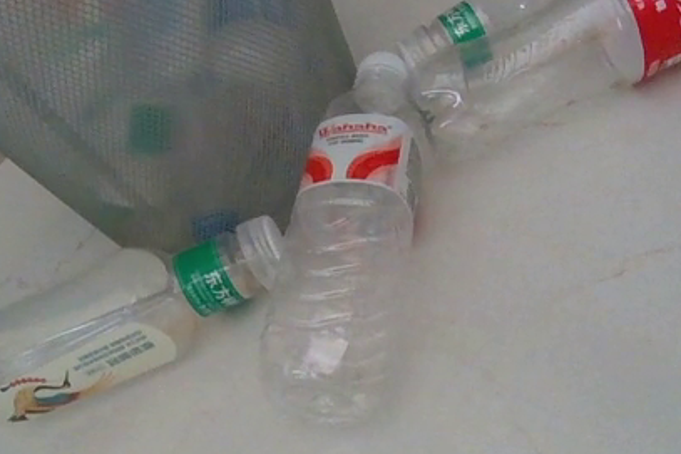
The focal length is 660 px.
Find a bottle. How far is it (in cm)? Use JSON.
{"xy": [112, 324], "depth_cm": 36.2}
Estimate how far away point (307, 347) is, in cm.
30.5
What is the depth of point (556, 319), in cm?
31.2
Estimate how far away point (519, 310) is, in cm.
32.2
